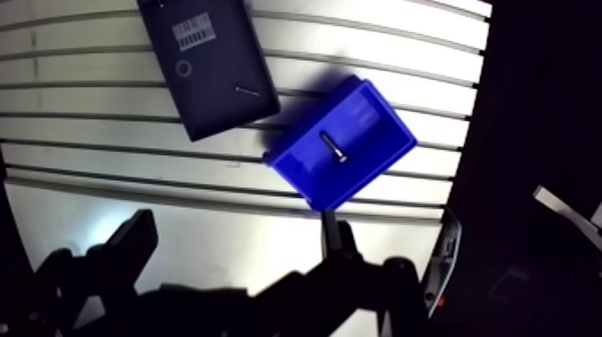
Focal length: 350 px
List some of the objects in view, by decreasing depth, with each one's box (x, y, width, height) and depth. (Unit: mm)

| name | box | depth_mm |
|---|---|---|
| blue plastic bin | [264, 76, 153, 135] | 460 |
| metal ring | [176, 60, 17, 18] | 415 |
| black plastic bin | [138, 0, 142, 141] | 409 |

